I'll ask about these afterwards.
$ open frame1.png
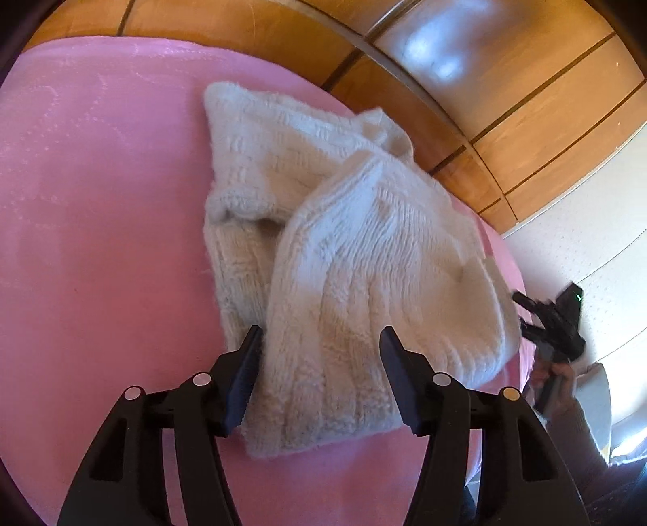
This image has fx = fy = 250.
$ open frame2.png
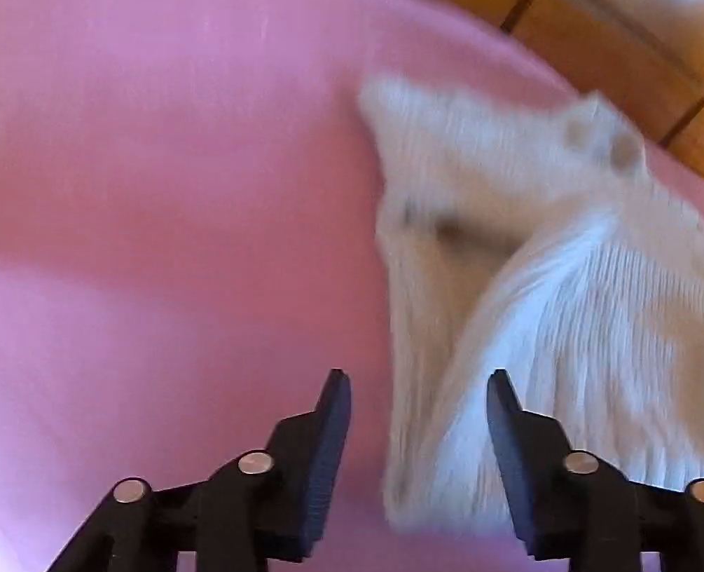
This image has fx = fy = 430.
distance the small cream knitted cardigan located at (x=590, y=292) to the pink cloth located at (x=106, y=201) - 26.0 centimetres.
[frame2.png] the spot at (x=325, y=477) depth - 8.6 centimetres.
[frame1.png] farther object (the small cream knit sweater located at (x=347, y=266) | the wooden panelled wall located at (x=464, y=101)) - The wooden panelled wall.
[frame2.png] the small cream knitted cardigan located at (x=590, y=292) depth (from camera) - 21.9 centimetres.
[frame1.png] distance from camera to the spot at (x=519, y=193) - 74.5 centimetres.
